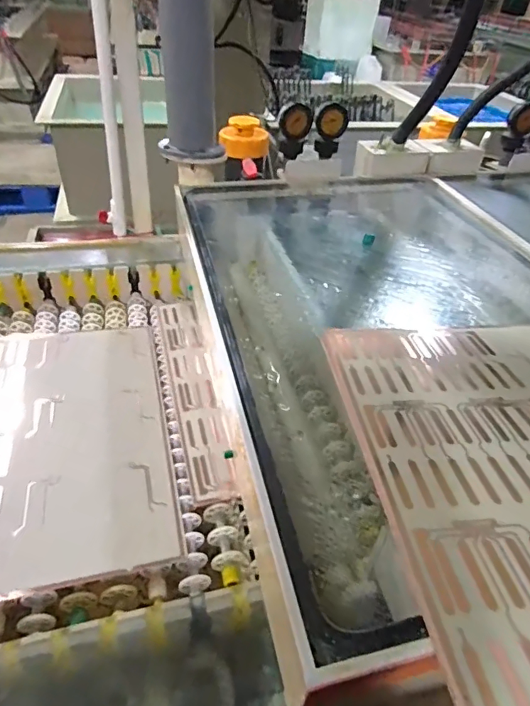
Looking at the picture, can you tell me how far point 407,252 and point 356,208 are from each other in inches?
12.96

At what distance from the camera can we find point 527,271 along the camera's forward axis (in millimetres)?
801

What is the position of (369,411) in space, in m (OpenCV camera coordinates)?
(0.111, 0.062, 0.482)

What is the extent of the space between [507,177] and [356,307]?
807 millimetres

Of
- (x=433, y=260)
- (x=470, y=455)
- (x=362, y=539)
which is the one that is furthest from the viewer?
(x=433, y=260)

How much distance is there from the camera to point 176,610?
0.47m

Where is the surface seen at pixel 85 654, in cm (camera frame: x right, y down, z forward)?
(-17.4, 29.3, 44.3)

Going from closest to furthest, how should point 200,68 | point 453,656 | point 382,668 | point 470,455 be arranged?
point 453,656 < point 382,668 < point 470,455 < point 200,68

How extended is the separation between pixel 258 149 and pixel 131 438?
36.06 inches

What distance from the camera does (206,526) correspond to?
0.63 m

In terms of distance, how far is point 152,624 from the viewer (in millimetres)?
461

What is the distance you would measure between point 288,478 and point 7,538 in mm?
354

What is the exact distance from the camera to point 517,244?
0.90m

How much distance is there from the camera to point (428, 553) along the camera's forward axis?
34.0 centimetres

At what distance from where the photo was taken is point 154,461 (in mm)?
673

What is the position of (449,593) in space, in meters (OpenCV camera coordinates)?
(0.128, 0.167, 0.314)

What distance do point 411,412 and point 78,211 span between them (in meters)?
2.21

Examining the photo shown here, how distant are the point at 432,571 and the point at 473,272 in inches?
23.20

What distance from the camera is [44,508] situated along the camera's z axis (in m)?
0.60

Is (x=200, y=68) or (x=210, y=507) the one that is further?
(x=200, y=68)

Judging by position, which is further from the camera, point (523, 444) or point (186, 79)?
point (186, 79)

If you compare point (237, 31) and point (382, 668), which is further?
point (237, 31)

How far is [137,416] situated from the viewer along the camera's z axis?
0.73 meters
